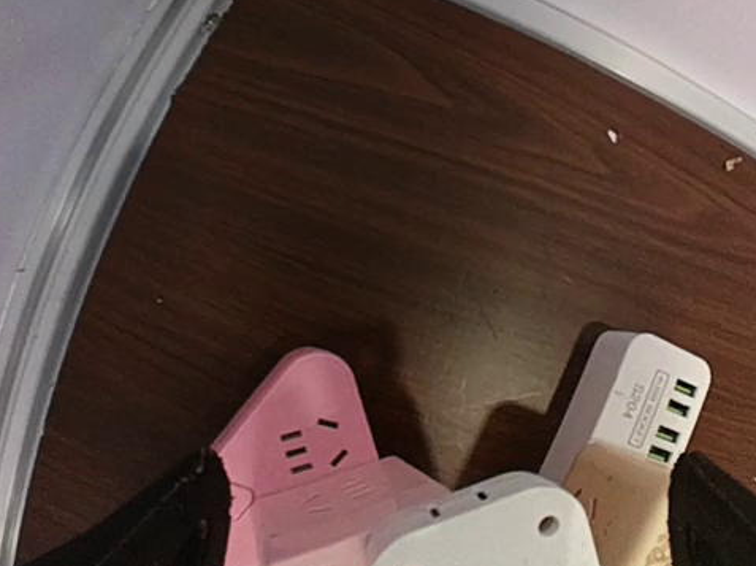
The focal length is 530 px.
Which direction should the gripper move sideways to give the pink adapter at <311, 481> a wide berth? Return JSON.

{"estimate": "right"}

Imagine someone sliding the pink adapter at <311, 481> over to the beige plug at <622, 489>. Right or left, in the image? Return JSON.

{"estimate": "right"}

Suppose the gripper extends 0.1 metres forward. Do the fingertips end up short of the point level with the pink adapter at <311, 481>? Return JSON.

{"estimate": false}

